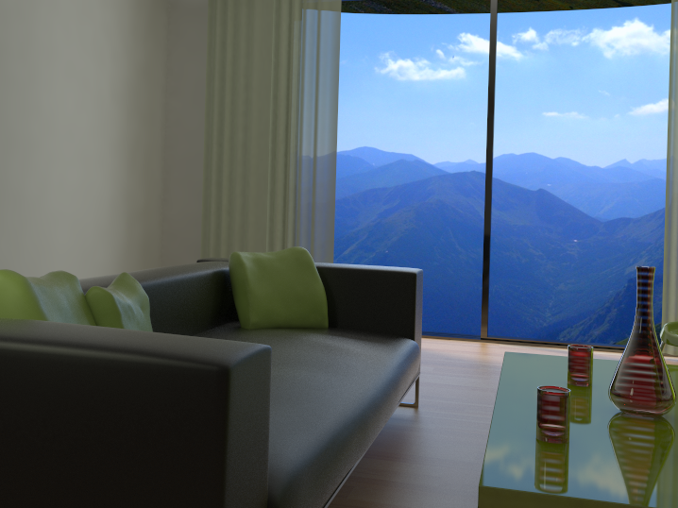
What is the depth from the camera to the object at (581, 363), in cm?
264.7
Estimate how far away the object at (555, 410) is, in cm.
198.4
